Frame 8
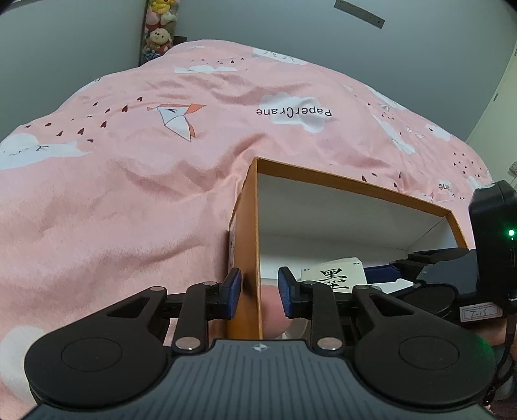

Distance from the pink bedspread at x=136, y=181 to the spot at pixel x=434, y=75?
about 241.2 cm
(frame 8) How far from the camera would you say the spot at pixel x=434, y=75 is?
about 144.4 cm
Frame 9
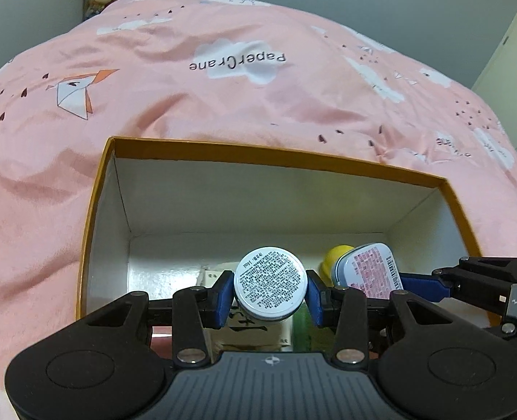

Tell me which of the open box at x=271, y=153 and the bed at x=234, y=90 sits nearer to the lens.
the open box
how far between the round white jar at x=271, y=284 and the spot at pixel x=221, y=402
about 8.5 cm
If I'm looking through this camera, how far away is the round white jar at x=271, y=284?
about 13.0 cm
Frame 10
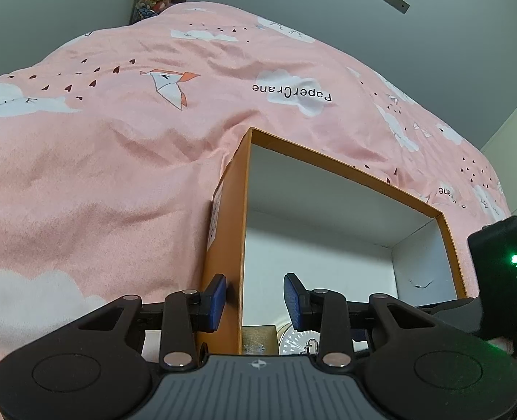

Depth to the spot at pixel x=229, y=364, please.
about 5.9 cm
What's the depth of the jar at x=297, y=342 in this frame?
about 23.7 cm
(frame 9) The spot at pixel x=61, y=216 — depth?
about 17.9 cm
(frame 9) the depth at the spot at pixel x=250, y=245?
about 25.1 cm
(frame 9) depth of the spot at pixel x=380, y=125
about 40.8 cm
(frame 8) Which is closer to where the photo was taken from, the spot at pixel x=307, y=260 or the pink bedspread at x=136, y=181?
the pink bedspread at x=136, y=181
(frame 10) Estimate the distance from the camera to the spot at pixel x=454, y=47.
about 140.3 cm
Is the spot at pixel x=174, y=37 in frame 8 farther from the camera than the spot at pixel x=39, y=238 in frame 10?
yep
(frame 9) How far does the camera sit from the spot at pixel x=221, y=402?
about 4.6 cm
